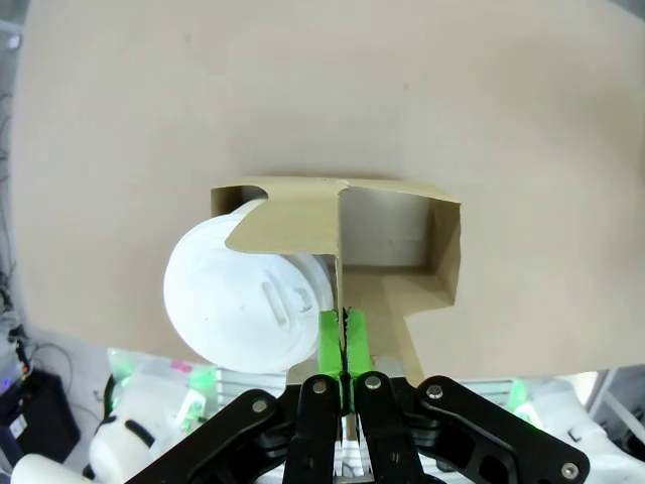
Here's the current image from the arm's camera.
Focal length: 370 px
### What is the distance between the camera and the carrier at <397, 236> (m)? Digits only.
0.415

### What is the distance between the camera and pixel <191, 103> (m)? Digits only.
0.402

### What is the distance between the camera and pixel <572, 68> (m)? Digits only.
0.368

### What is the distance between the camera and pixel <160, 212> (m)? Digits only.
0.436

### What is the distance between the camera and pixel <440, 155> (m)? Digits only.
0.409

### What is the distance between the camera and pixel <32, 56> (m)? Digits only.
0.380

